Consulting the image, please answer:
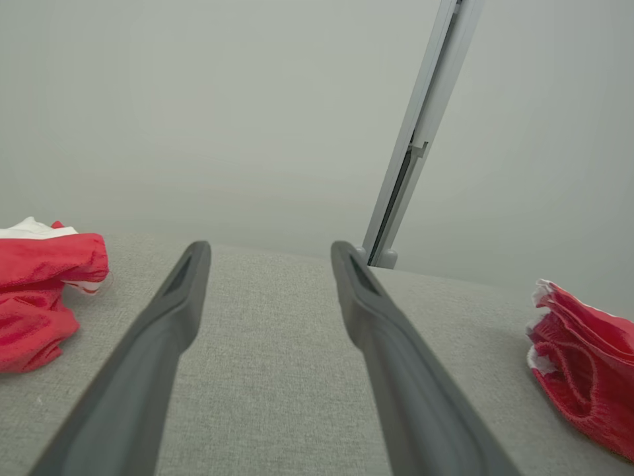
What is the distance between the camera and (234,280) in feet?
1.139

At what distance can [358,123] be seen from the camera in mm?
664

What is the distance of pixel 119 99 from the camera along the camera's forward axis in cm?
57.2

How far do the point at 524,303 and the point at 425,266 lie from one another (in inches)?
15.58

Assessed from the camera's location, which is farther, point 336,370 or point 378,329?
point 336,370

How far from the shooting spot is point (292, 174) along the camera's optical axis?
69.0 centimetres

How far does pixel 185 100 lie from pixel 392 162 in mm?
443

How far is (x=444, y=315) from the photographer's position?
0.376 m

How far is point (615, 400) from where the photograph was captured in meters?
0.243

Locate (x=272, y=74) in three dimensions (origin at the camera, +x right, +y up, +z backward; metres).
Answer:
(-0.084, 0.311, -0.599)

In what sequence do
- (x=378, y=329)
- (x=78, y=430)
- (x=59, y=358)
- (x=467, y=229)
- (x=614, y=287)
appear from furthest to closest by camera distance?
(x=614, y=287) → (x=467, y=229) → (x=59, y=358) → (x=378, y=329) → (x=78, y=430)

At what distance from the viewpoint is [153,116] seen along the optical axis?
0.596 metres

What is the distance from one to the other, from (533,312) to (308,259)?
292 millimetres

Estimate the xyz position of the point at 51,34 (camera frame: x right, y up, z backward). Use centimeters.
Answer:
(-47.5, 36.8, -50.4)

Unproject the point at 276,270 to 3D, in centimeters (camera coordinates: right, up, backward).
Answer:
(-4.9, -4.0, -38.8)

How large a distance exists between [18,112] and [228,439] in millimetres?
734

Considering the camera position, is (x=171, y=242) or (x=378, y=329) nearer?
(x=378, y=329)

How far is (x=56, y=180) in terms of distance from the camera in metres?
0.617

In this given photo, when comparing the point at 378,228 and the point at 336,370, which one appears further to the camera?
the point at 378,228

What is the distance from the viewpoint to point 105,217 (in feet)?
2.195

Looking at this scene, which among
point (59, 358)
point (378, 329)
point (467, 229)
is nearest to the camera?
point (378, 329)

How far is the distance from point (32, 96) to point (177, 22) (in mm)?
318

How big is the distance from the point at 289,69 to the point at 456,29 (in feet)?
1.073
